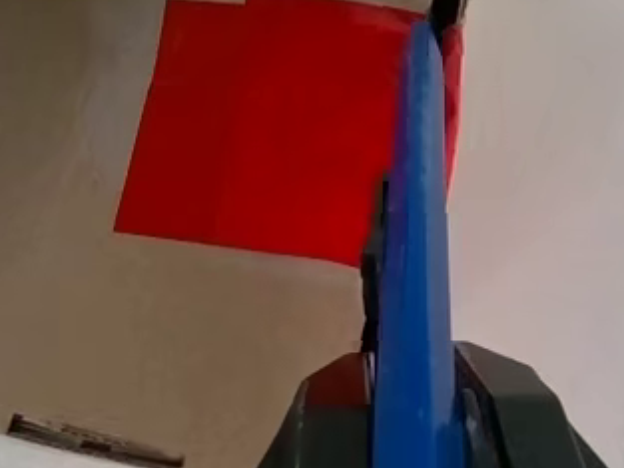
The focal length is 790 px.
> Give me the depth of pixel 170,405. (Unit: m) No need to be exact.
0.13 meters
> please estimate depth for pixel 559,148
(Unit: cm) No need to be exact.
20 centimeters
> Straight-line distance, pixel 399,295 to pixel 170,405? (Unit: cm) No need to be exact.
6 centimeters
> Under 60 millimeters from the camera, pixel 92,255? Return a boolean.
false
